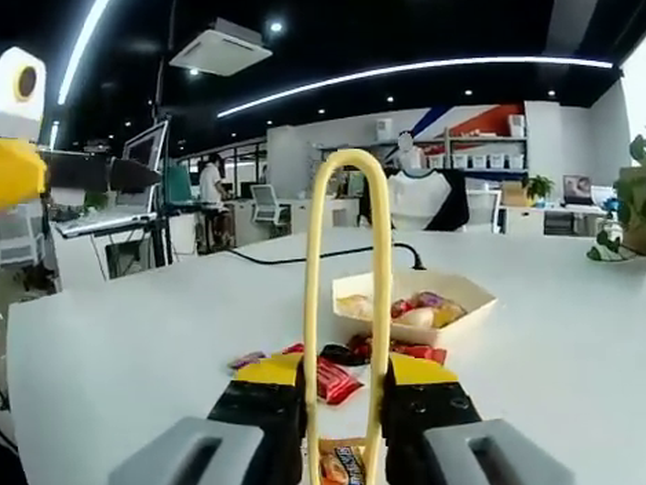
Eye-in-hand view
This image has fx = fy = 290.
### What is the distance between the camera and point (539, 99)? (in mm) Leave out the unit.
3421

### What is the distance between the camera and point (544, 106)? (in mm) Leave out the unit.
3368

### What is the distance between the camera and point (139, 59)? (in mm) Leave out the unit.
2594

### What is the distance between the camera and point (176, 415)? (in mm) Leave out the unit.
177

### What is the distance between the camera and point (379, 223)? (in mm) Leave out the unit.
82

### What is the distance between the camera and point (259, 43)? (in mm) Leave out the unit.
2617

